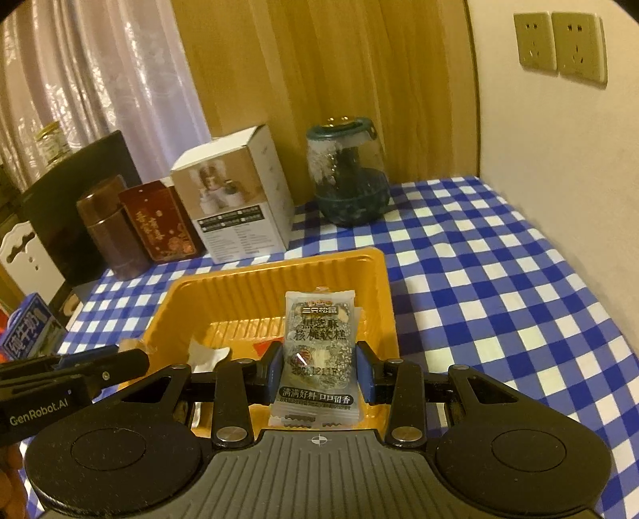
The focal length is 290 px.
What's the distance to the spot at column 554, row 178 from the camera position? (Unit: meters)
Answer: 0.306 m
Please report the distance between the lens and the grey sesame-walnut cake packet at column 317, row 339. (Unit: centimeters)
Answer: 13.9 cm
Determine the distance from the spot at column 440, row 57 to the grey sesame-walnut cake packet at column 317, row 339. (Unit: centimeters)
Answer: 53.2 cm
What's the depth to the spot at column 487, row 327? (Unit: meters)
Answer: 0.281 m
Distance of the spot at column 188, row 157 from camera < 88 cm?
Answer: yes
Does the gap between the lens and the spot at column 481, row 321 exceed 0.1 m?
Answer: yes
